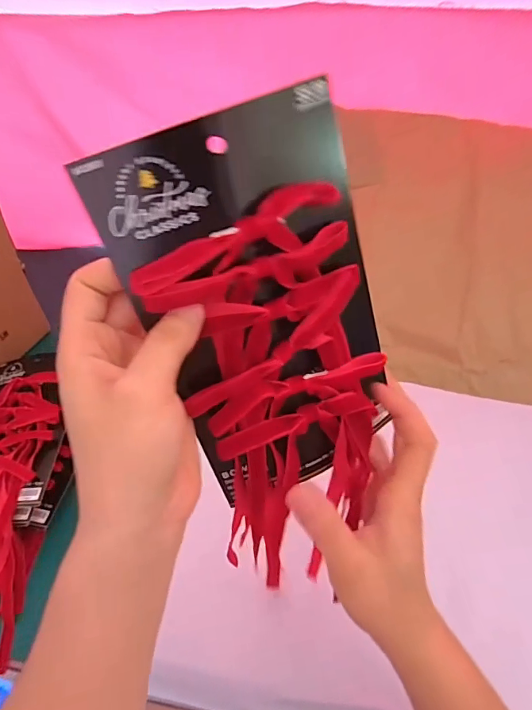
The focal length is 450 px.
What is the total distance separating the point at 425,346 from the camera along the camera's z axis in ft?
1.905

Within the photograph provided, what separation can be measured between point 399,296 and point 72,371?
1.574 feet

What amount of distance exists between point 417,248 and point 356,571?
0.447 m

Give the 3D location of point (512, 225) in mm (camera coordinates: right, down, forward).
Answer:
(307, -162, 558)

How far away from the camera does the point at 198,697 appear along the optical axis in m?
0.350

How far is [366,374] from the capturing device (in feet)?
0.823

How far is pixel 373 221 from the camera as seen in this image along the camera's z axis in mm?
585

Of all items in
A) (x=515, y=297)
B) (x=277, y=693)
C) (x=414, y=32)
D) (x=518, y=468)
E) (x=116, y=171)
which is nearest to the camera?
(x=116, y=171)

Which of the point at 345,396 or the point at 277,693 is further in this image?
the point at 277,693

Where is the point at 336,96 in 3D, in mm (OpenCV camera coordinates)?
(124, -458, 793)

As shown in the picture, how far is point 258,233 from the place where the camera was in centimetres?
20.1

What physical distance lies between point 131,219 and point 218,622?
1.063ft

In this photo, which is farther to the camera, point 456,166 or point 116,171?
point 456,166

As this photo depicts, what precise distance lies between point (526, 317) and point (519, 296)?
0.027m

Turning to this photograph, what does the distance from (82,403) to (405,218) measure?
50.8 cm

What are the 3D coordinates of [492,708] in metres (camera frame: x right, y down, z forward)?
(0.125, 0.195, 0.247)

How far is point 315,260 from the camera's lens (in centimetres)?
21.9

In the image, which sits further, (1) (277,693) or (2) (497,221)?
(2) (497,221)

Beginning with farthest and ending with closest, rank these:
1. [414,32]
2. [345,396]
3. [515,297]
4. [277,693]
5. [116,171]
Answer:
[414,32] > [515,297] > [277,693] > [345,396] > [116,171]

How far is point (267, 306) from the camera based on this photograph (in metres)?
0.218

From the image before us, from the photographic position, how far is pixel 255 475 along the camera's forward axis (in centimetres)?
25.6

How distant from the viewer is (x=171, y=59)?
59.8 centimetres

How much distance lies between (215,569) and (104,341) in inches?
9.85
